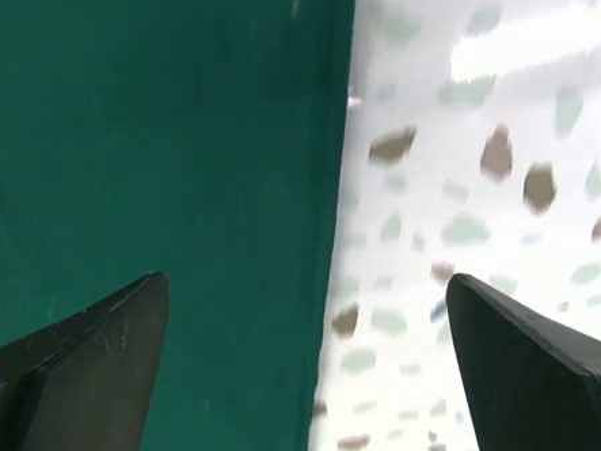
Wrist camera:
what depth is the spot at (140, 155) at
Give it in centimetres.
The camera is 21.2 cm from the spot at (140, 155).

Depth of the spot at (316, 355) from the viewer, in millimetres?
Maybe 266 mm.

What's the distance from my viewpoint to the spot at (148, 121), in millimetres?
About 204 mm.

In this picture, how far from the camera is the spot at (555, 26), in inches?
Looks like 6.8 in.

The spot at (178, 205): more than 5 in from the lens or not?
yes

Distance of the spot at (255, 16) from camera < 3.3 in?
no

